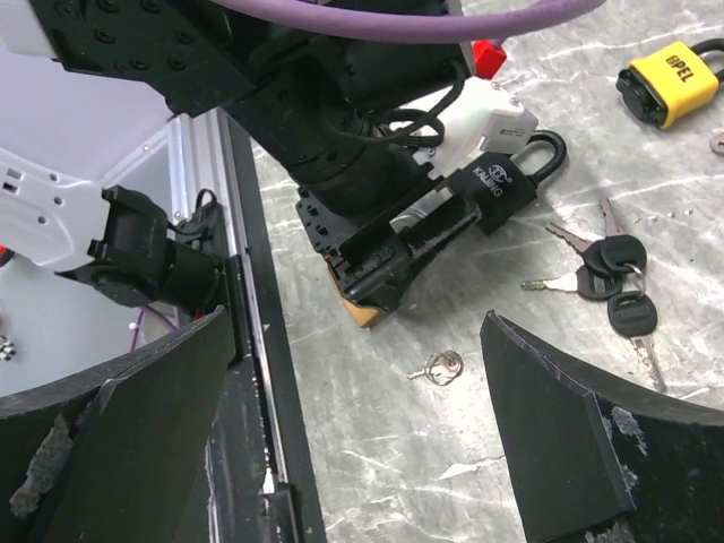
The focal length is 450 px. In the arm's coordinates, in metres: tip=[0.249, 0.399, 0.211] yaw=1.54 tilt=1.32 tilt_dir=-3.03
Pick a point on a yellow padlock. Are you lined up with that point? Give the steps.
Yellow padlock: at (670, 84)
Going straight down, the gripper lands at: (500, 395)
Error right in the picture ≈ 0.140 m
Error up in the picture ≈ 0.184 m
Picture right, in the arm's axes = (cos(yaw), sin(yaw)) = (cos(1.54), sin(1.54)) = (0.031, 1.000)
Picture up, in the arm's axes = (-sin(yaw), cos(yaw)) = (-1.000, 0.031)
Move = error right * picture right + error up * picture up = 0.140 * (0.031, 1.000) + 0.184 * (-1.000, 0.031) = (-0.180, 0.146) m
Target = tip + move = (0.249, 0.399) + (-0.180, 0.146) = (0.069, 0.545) m
Length of the move = sqrt((-0.180)^2 + 0.146^2) = 0.232 m
Lined up (within 0.02 m)? 0.232 >= 0.02, so no
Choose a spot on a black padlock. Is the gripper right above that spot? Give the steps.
Black padlock: at (491, 180)
Going straight down, the gripper lands at: (500, 395)
Error right in the picture ≈ 0.018 m, ignoring height (the point only appears left of the landing spot because of the viewpoint)
Error up in the picture ≈ 0.151 m
Picture right, in the arm's axes = (cos(yaw), sin(yaw)) = (cos(1.54), sin(1.54)) = (0.031, 1.000)
Picture up, in the arm's axes = (-sin(yaw), cos(yaw)) = (-1.000, 0.031)
Move = error right * picture right + error up * picture up = 0.018 * (0.031, 1.000) + 0.151 * (-1.000, 0.031) = (-0.150, 0.023) m
Target = tip + move = (0.249, 0.399) + (-0.150, 0.023) = (0.099, 0.422) m
Length of the move = sqrt((-0.150)^2 + 0.023^2) = 0.152 m
Lined up (within 0.02 m)? 0.152 >= 0.02, so no
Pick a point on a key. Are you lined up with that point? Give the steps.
Key: at (596, 289)
Going straight down, the gripper lands at: (500, 395)
Error right in the picture ≈ 0.072 m
Error up in the picture ≈ 0.062 m
Picture right, in the arm's axes = (cos(yaw), sin(yaw)) = (cos(1.54), sin(1.54)) = (0.031, 1.000)
Picture up, in the arm's axes = (-sin(yaw), cos(yaw)) = (-1.000, 0.031)
Move = error right * picture right + error up * picture up = 0.072 * (0.031, 1.000) + 0.062 * (-1.000, 0.031) = (-0.060, 0.074) m
Target = tip + move = (0.249, 0.399) + (-0.060, 0.074) = (0.189, 0.473) m
Length of the move = sqrt((-0.060)^2 + 0.074^2) = 0.095 m
Lined up (within 0.02 m)? 0.095 >= 0.02, so no
